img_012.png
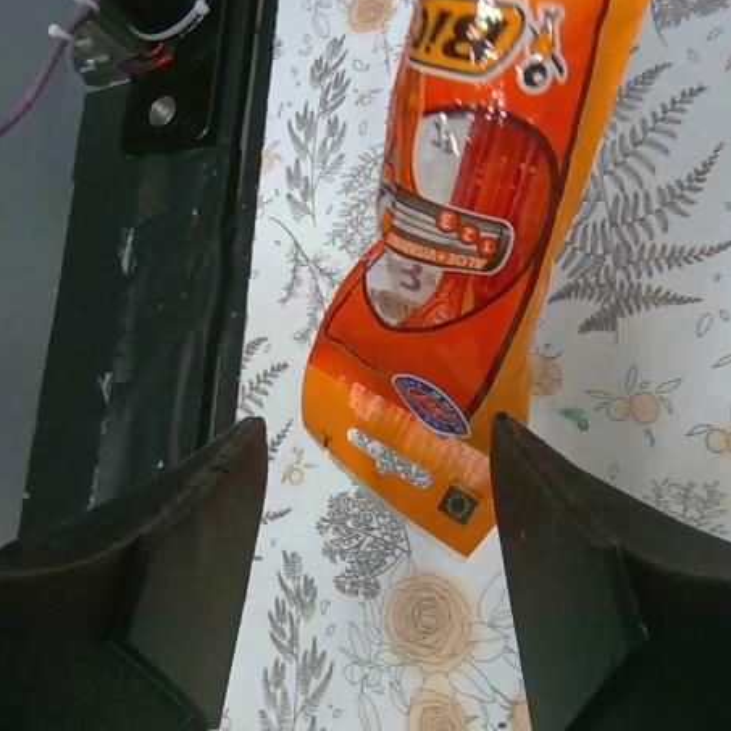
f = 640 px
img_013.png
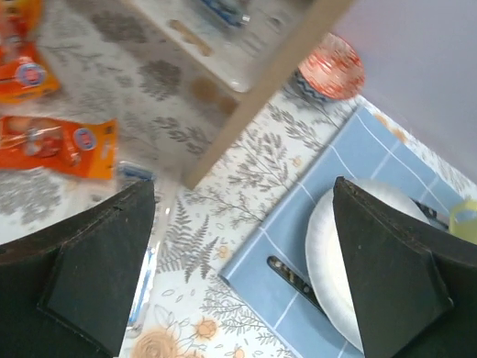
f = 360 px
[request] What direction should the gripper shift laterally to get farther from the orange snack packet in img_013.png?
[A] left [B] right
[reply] B
